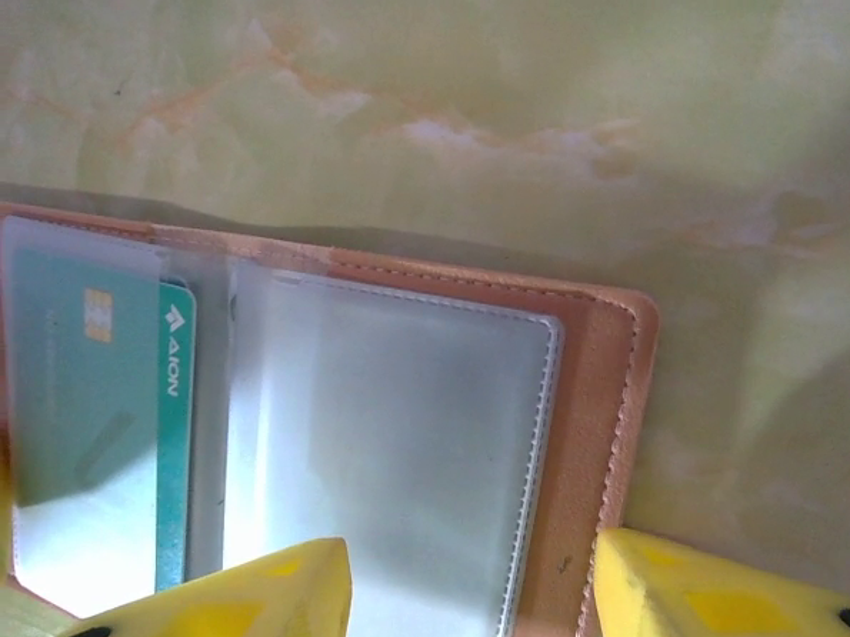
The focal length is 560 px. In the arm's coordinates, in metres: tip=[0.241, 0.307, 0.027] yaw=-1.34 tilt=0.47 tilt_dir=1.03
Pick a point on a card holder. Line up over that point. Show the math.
Card holder: pixel (589, 413)
Going straight down, the gripper lands at: (492, 530)
Gap right in the picture ≈ 0.017 m
Gap up in the picture ≈ 0.023 m
Picture right, in the arm's axes = (cos(yaw), sin(yaw)) = (cos(-1.34), sin(-1.34)) = (0.229, -0.973)
Picture up, in the arm's axes = (-sin(yaw), cos(yaw)) = (0.973, 0.229)
Move = gap right × picture right + gap up × picture up = 0.017 × (0.229, -0.973) + 0.023 × (0.973, 0.229) = (0.026, -0.011) m
Target = tip + move = (0.241, 0.307) + (0.026, -0.011) = (0.267, 0.296) m
Length of the move = √(0.026² + (-0.011)²) = 0.028 m
Lined up already (within 0.02 m)? 0.028 ≥ 0.02, so no
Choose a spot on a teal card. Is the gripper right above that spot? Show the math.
Teal card: pixel (89, 399)
Going straight down, the gripper lands at: (492, 530)
Gap right in the picture ≈ -0.092 m
Gap up in the picture ≈ 0.022 m
Picture right, in the arm's axes = (cos(yaw), sin(yaw)) = (cos(-1.34), sin(-1.34)) = (0.229, -0.973)
Picture up, in the arm's axes = (-sin(yaw), cos(yaw)) = (0.973, 0.229)
Move = gap right × picture right + gap up × picture up = -0.092 × (0.229, -0.973) + 0.022 × (0.973, 0.229) = (0.000, 0.095) m
Target = tip + move = (0.241, 0.307) + (0.000, 0.095) = (0.241, 0.402) m
Length of the move = √(0.000² + 0.095²) = 0.095 m
Lined up (within 0.02 m)? 0.095 ≥ 0.02, so no
